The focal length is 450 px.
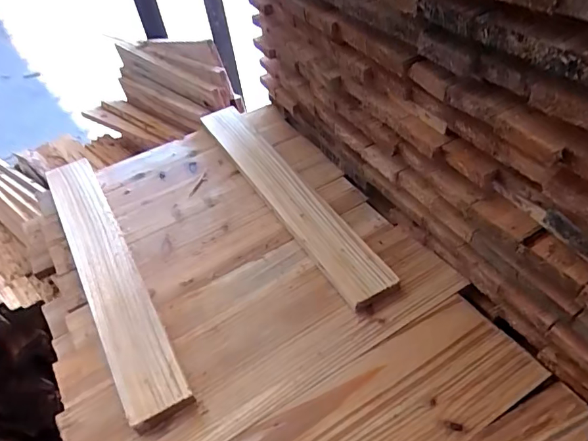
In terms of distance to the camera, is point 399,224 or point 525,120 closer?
point 525,120

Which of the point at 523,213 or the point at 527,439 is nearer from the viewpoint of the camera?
the point at 527,439

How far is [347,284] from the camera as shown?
596 mm

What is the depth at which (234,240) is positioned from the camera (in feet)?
2.271

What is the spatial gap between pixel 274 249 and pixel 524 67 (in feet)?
1.305

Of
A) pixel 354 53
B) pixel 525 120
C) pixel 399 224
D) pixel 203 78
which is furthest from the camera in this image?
pixel 203 78

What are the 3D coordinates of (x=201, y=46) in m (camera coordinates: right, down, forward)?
(-0.208, -0.392, 1.072)

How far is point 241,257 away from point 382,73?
0.319 metres

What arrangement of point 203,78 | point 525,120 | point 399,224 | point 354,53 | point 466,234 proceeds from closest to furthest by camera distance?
point 525,120, point 466,234, point 354,53, point 399,224, point 203,78

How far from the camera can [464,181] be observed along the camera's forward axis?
0.531 metres

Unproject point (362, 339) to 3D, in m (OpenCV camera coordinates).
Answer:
(0.085, 0.148, 0.545)

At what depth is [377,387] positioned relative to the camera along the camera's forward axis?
49.9 cm

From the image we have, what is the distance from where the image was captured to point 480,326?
535 mm

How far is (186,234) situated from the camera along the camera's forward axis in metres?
0.718

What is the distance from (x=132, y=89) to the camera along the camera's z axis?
1.391 meters

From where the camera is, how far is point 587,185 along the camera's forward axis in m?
0.386

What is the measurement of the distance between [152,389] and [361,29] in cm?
50.2

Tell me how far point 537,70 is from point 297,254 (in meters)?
0.381

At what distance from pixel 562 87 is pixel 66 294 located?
662 millimetres

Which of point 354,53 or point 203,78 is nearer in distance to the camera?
point 354,53

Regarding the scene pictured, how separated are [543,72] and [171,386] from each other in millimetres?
492

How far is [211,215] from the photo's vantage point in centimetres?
73.4

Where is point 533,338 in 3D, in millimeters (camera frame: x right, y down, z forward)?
(286, 141, 513)
